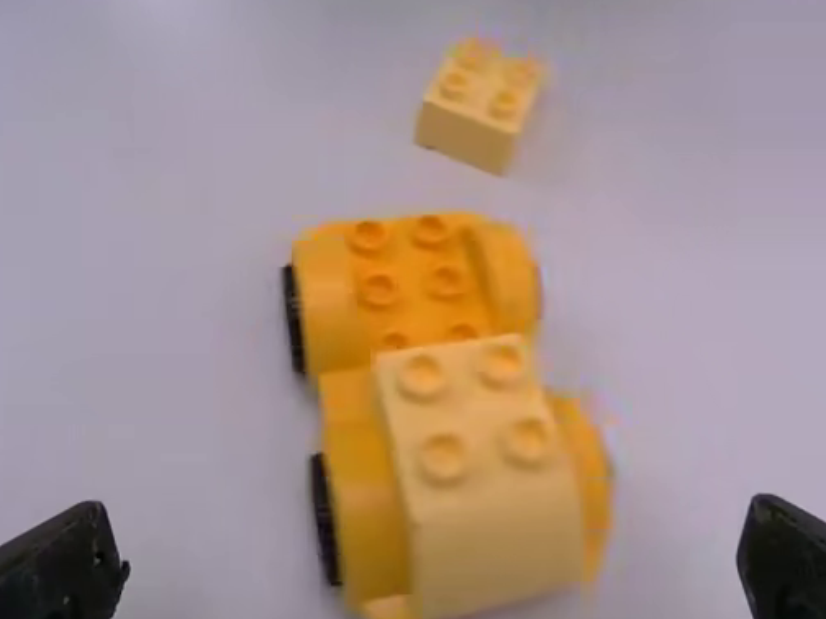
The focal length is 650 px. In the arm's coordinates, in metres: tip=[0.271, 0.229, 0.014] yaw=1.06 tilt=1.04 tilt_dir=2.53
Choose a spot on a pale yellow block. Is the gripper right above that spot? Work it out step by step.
Pale yellow block: pixel (481, 474)
Going straight down, the gripper lands at: (412, 562)
Gap right in the picture ≈ 0.011 m
Gap up in the picture ≈ 0.014 m
Picture right, in the arm's axes = (cos(yaw), sin(yaw)) = (cos(1.06), sin(1.06)) = (0.489, 0.872)
Picture up, in the arm's axes = (-sin(yaw), cos(yaw)) = (-0.872, 0.489)
Move = gap right × picture right + gap up × picture up = 0.011 × (0.489, 0.872) + 0.014 × (-0.872, 0.489) = (-0.007, 0.016) m
Target = tip + move = (0.271, 0.229) + (-0.007, 0.016) = (0.264, 0.245) m
Distance to move = √((-0.007)² + 0.016²) = 0.017 m
Lined up (within 0.02 m)? 0.017 < 0.02, so yes
